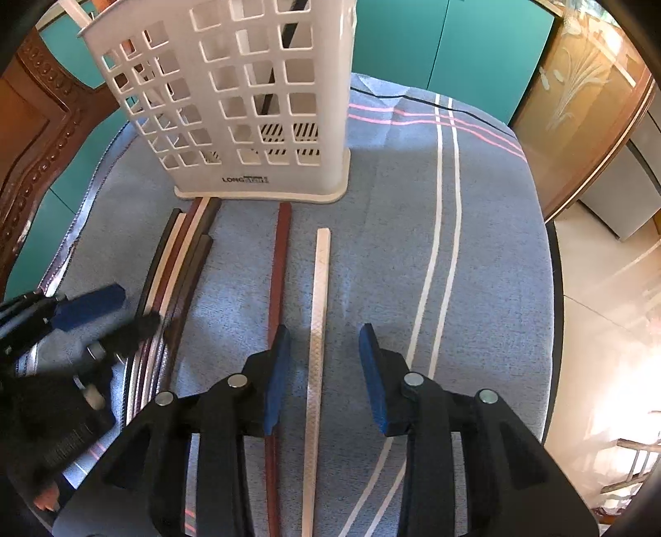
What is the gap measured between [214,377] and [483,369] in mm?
153

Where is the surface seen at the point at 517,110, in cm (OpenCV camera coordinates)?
(89.8, -74.7, 76.1)

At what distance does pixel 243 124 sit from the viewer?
131 millimetres

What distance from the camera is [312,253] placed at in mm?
154

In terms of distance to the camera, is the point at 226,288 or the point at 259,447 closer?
the point at 259,447

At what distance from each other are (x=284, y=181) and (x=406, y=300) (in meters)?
0.11

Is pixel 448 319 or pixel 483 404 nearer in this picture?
pixel 483 404

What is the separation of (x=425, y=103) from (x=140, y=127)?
0.819 ft

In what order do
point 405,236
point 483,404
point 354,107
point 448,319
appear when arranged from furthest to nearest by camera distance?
point 354,107, point 405,236, point 448,319, point 483,404

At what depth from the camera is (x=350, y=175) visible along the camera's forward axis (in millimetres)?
177

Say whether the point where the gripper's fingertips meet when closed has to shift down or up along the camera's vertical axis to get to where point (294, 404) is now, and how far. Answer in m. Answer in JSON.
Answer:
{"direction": "down", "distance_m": 0.034}

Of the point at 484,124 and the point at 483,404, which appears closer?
the point at 483,404

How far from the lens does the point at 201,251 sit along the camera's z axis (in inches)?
5.99

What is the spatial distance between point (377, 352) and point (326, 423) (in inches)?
2.09

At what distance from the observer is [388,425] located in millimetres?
65

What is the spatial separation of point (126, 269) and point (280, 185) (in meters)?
0.13

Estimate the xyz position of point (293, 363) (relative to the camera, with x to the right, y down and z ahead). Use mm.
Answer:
(-18, 50, 127)

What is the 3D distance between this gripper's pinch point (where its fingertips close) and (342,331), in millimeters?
9

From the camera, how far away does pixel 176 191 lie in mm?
173

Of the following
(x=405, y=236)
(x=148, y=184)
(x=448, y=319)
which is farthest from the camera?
(x=148, y=184)

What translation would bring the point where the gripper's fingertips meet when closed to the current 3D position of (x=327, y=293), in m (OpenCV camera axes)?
(-0.001, -0.023, 0.014)

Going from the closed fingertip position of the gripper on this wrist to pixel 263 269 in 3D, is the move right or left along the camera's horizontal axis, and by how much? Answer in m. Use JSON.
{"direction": "left", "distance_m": 0.039}

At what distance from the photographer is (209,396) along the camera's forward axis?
2.68 inches

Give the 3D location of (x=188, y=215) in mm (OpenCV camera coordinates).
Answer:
(-101, -39, 162)

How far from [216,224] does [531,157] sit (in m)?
1.07

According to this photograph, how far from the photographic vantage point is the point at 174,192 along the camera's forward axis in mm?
175

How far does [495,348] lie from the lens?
0.12m
